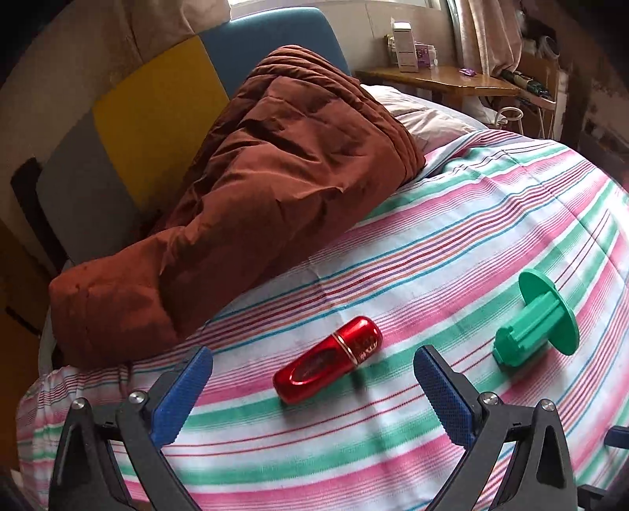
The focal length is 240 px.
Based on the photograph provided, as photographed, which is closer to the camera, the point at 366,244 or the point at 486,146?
the point at 366,244

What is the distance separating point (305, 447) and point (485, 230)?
0.746ft

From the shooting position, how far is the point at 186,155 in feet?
1.746

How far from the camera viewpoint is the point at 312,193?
0.179m

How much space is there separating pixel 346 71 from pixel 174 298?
0.761m

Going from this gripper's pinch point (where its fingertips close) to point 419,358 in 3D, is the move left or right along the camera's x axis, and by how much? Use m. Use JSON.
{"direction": "right", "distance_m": 0.051}

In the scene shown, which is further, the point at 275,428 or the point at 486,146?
the point at 486,146

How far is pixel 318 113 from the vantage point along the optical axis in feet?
0.739

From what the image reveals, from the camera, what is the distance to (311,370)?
131mm

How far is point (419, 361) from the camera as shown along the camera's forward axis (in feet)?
0.337

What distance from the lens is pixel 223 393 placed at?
0.152 meters

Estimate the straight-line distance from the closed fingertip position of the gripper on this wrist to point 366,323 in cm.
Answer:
3.4

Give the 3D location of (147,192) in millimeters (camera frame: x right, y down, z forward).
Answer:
(-472, -236, 543)

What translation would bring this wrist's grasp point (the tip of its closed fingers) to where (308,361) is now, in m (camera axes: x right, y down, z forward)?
(-0.002, 0.015, 0.003)

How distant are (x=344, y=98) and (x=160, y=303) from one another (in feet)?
0.939

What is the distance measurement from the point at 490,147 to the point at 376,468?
15.87 inches

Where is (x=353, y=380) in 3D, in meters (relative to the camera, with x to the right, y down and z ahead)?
(0.026, 0.067, 0.141)

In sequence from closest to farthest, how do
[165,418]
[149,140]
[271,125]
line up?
1. [165,418]
2. [271,125]
3. [149,140]

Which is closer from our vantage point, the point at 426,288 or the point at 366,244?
the point at 426,288

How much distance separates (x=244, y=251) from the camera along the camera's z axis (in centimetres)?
17.2

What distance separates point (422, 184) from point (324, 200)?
131 millimetres

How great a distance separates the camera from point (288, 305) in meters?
0.185

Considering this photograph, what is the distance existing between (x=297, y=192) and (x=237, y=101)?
0.266 metres

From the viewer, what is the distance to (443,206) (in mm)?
207

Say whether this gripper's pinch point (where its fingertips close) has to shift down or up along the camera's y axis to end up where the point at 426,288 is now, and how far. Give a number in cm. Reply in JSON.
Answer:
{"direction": "up", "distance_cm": 2.4}

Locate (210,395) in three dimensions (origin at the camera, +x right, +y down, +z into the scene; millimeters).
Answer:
(-76, 90, 152)

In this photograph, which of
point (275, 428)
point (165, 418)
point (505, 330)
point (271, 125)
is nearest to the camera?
point (165, 418)
